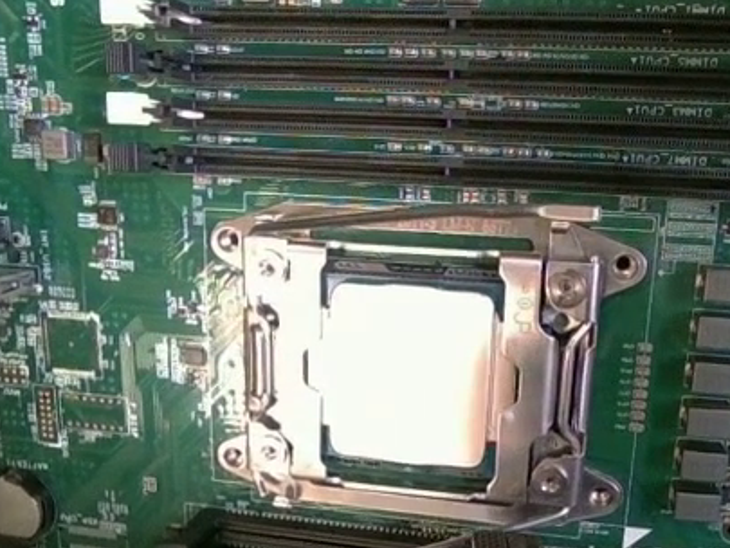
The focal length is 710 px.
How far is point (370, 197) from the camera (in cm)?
16.3
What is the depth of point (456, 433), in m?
0.166
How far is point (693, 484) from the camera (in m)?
0.165
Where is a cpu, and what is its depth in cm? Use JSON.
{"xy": [408, 375], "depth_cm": 16.5}
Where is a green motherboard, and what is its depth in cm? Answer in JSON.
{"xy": [58, 224], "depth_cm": 17.8}
